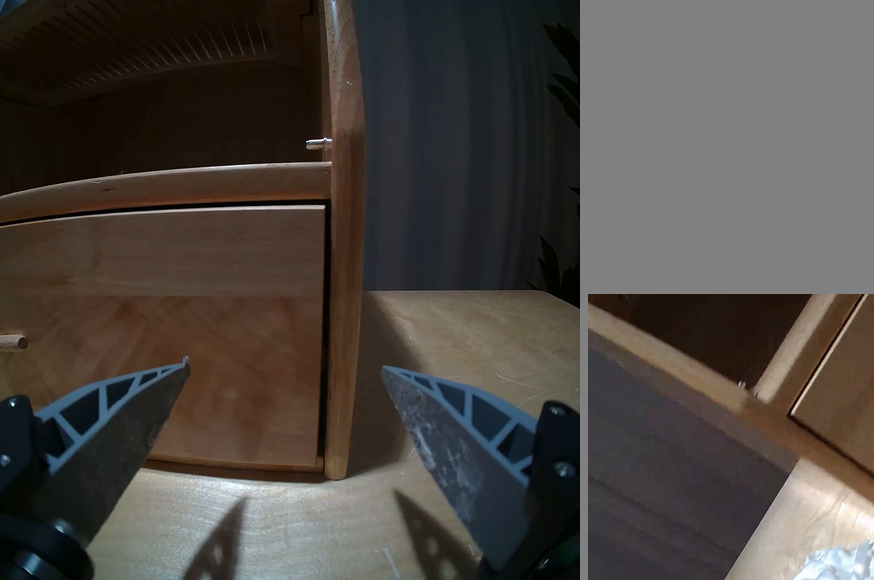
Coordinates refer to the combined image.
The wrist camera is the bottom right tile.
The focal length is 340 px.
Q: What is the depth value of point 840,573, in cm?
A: Roughly 27.3 cm
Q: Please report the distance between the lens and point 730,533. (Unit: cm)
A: Roughly 110.4 cm
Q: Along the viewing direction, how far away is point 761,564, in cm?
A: Roughly 47.2 cm
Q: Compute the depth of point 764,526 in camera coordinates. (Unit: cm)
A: Roughly 54.1 cm
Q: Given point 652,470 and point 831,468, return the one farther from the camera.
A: Point 652,470
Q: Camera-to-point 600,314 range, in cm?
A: Roughly 21.1 cm
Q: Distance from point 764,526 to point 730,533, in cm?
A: Roughly 59.2 cm
